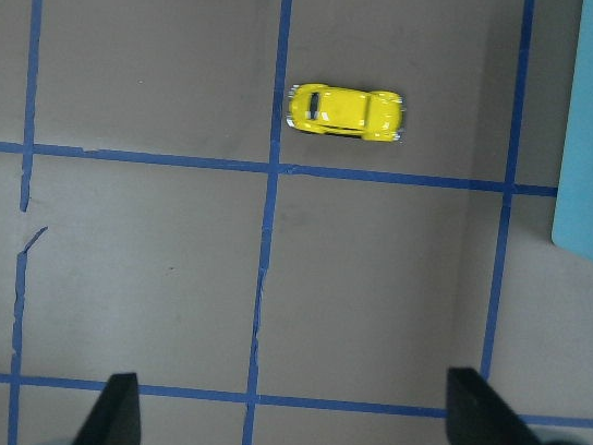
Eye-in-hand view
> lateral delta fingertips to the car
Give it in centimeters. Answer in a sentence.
The side-to-side move that centers the gripper on the car is 5.3 cm to the right.
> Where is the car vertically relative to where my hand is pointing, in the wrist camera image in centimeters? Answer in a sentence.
The end-effector-frame vertical offset from the gripper line to the car comes out to 11.4 cm up.
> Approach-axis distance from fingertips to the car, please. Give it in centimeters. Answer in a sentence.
The remaining forward travel before the fingers are even with the car is 33.4 cm.
